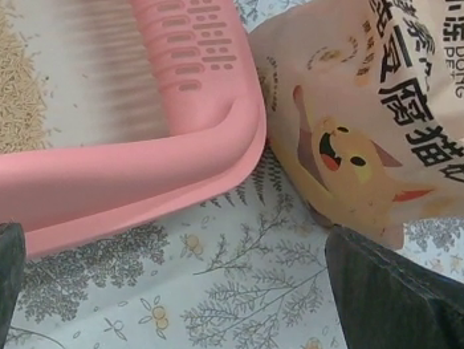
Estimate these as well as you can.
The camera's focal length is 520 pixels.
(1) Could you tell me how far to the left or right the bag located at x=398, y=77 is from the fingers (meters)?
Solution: Right: 0.124 meters
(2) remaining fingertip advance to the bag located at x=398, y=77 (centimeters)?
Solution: 14.9 centimeters
